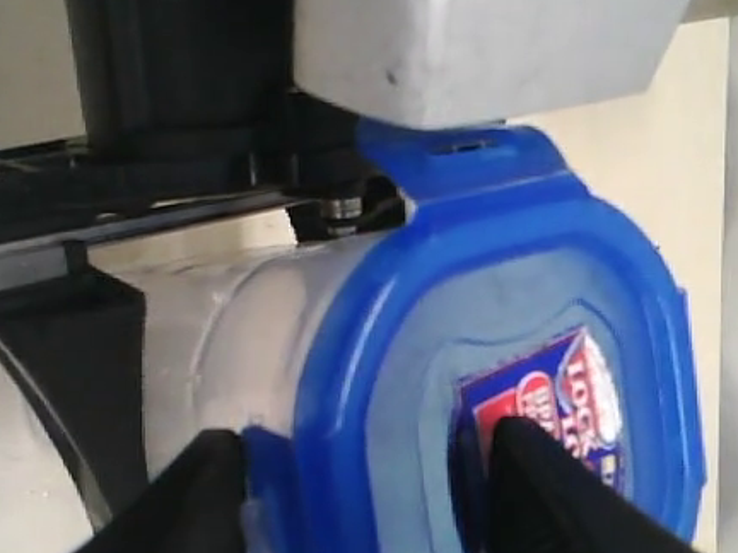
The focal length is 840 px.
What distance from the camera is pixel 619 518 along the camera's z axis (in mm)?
88

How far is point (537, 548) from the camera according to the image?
0.094 m

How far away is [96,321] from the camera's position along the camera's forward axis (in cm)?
13.4

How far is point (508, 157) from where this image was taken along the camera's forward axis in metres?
0.132

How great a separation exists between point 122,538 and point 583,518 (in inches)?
1.84

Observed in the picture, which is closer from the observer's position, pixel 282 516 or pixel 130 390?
pixel 282 516

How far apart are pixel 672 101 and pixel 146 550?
355mm

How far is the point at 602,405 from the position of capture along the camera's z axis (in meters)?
0.137

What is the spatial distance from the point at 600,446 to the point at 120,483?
79mm

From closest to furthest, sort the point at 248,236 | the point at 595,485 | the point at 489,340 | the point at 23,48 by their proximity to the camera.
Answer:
the point at 595,485
the point at 489,340
the point at 23,48
the point at 248,236

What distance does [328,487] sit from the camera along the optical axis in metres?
0.106

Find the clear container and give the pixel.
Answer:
[217,331]

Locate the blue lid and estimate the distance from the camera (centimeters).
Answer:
(415, 360), 11.4 centimeters

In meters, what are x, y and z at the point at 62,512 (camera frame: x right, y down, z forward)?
(-0.083, 0.064, 0.225)

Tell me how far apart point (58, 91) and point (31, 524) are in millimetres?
115

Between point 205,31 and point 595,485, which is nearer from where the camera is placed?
point 595,485

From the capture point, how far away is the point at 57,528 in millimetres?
225

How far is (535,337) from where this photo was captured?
0.129m

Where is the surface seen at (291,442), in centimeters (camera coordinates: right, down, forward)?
(-1.0, 2.2, 10.8)
